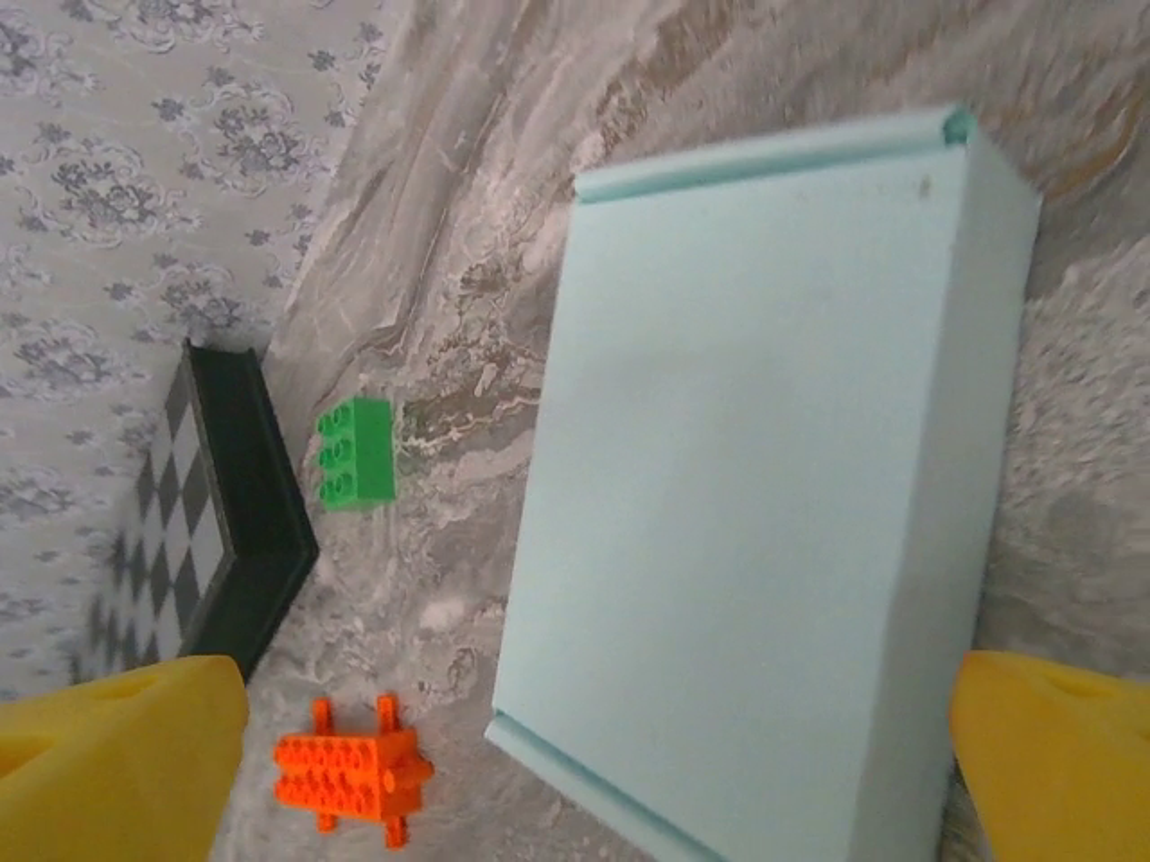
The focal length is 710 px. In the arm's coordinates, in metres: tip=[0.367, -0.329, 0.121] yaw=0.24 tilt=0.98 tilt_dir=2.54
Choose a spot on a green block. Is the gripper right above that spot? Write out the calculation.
Green block: at (356, 462)
Where the gripper would land: (801, 665)
Error right in the image ~ -0.224 m
Error up in the image ~ 0.070 m
Image right, in the arm's axes = (cos(yaw), sin(yaw)) = (cos(0.24), sin(0.24)) = (0.971, 0.238)
Image up, in the arm's axes = (-sin(yaw), cos(yaw)) = (-0.238, 0.971)
Move = error right * image right + error up * image up = -0.224 * (0.971, 0.238) + 0.070 * (-0.238, 0.971) = (-0.234, 0.015) m
New position = tip + move = (0.367, -0.329) + (-0.234, 0.015) = (0.133, -0.314) m
Distance to move = sqrt((-0.234)**2 + 0.015**2) = 0.234 m
Lined up (within 0.02 m)? 0.234 >= 0.02, so no
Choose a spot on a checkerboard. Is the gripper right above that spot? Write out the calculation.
Checkerboard: at (173, 548)
Where the gripper would land: (801, 665)
Error right in the image ~ -0.413 m
Error up in the image ~ 0.038 m
Image right, in the arm's axes = (cos(yaw), sin(yaw)) = (cos(0.24), sin(0.24)) = (0.971, 0.238)
Image up, in the arm's axes = (-sin(yaw), cos(yaw)) = (-0.238, 0.971)
Move = error right * image right + error up * image up = -0.413 * (0.971, 0.238) + 0.038 * (-0.238, 0.971) = (-0.410, -0.061) m
New position = tip + move = (0.367, -0.329) + (-0.410, -0.061) = (-0.043, -0.390) m
Distance to move = sqrt((-0.410)**2 + (-0.061)**2) = 0.415 m
Lined up (within 0.02 m)? 0.415 >= 0.02, so no
